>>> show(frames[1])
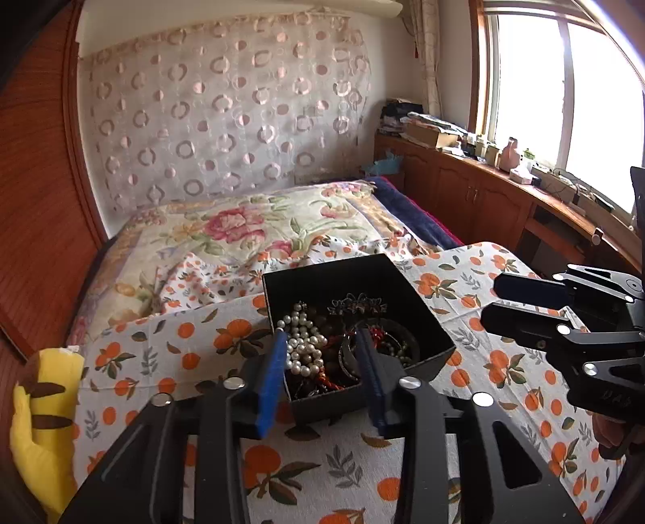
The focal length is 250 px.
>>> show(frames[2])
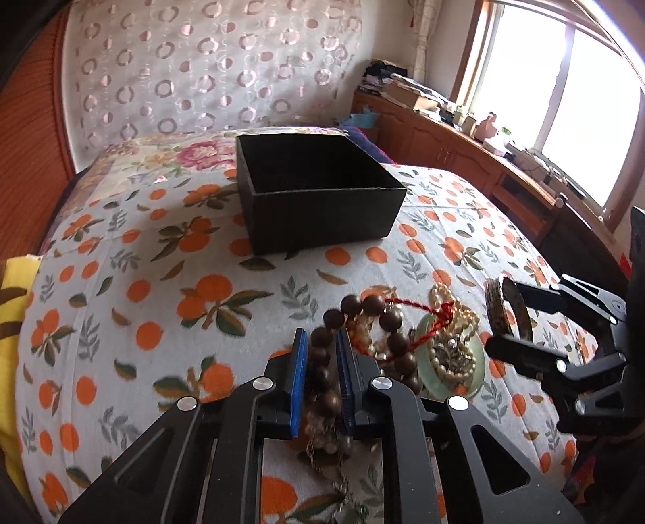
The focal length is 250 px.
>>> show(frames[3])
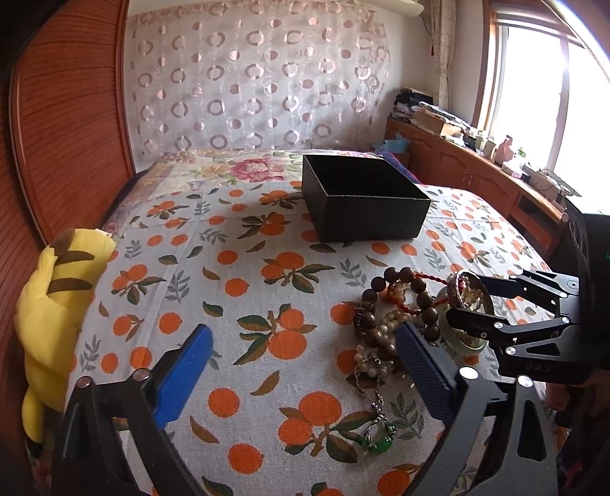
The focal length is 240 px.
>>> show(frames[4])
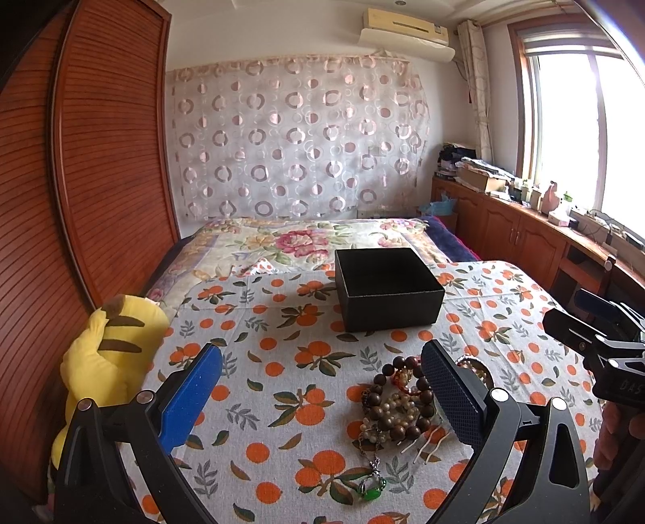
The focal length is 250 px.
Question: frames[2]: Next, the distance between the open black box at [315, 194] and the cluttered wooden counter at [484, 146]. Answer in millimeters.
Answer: 1493

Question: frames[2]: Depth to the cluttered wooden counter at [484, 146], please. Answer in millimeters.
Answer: 1077

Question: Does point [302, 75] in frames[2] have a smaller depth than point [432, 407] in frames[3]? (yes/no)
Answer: No.

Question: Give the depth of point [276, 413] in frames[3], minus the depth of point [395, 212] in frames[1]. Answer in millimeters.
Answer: -993

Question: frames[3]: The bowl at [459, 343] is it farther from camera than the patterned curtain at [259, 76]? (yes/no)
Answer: No.

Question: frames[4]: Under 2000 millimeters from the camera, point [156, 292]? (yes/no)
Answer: Yes.

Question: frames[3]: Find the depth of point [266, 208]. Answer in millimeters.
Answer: 296

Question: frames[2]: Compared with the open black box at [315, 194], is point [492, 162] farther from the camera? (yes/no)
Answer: Yes.

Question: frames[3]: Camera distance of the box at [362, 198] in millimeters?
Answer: 216

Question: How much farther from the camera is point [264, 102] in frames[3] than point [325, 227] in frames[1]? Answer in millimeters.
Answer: 689

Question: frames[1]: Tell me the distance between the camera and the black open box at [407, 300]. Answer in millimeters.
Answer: 218

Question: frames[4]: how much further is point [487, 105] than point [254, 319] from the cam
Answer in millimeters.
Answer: 1118

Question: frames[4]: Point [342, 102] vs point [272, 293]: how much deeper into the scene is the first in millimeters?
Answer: 1327

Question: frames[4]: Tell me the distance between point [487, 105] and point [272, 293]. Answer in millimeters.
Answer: 2419

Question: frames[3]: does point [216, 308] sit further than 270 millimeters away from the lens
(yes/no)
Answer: No.

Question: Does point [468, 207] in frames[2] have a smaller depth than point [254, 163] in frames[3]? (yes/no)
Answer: Yes.

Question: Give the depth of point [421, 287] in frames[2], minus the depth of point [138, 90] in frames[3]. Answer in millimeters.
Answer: -1011

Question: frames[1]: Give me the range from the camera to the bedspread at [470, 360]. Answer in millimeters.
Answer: 211

